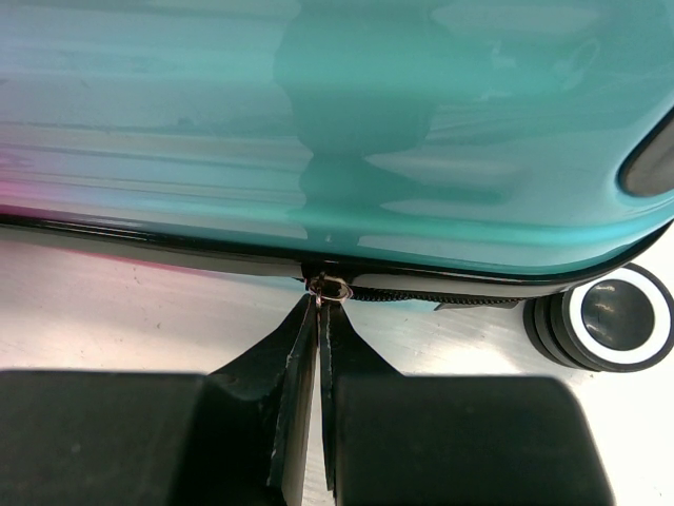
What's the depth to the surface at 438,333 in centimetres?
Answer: 24.0 centimetres
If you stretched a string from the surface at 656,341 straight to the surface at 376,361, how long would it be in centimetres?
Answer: 17.4 centimetres
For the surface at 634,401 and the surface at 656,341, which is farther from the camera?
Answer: the surface at 634,401
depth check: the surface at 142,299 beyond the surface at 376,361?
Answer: yes
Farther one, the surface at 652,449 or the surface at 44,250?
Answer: the surface at 44,250
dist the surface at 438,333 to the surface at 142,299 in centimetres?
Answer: 18.1 centimetres
